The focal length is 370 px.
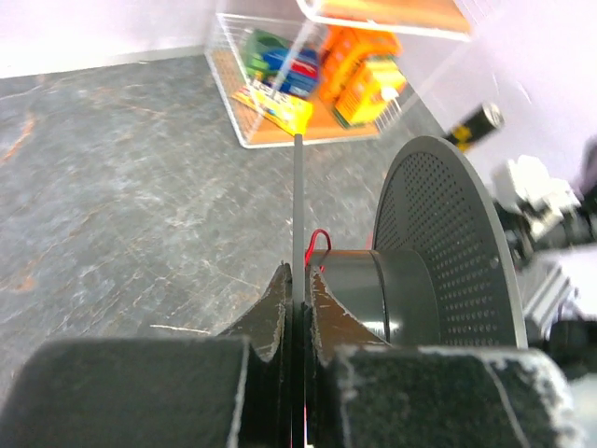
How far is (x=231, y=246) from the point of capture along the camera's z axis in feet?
1.66

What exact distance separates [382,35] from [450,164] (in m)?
0.56

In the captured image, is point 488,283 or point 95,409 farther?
point 488,283

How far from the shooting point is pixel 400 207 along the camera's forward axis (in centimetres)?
21.8

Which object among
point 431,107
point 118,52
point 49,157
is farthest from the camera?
point 431,107

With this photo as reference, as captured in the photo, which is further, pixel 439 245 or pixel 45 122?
pixel 45 122

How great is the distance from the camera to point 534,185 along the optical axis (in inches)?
13.55

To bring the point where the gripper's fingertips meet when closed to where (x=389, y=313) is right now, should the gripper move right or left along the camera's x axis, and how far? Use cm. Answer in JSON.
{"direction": "right", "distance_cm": 4.2}

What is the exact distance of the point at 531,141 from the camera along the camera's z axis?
779 mm

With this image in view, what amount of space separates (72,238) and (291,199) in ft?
0.99

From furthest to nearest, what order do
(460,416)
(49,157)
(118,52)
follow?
(118,52), (49,157), (460,416)

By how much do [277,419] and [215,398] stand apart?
36 millimetres

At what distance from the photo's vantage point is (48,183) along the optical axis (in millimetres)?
433

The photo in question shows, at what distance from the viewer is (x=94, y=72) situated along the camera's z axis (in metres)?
0.52

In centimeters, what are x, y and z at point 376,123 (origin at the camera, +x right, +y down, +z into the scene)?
(14.5, -20.4, 73.8)

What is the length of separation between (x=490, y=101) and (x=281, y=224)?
58.3cm

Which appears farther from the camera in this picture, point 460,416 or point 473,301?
point 473,301

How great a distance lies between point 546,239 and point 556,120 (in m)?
0.48

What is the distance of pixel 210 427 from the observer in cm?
2.9

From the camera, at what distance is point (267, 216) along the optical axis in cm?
55.1

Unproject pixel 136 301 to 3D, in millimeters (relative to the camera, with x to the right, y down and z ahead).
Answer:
(-196, 90, 424)

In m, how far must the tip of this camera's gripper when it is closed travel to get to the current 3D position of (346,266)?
0.04

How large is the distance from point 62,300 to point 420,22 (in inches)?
21.78

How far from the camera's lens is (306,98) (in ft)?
2.13

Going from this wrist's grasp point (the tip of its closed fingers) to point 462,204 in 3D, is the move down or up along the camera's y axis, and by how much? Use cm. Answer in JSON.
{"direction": "up", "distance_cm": 2.8}

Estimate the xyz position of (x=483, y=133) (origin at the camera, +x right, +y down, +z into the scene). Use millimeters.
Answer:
(348, -176, 704)

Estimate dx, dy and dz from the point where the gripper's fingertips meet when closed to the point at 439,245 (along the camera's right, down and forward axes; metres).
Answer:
(0.066, -0.010, 0.022)
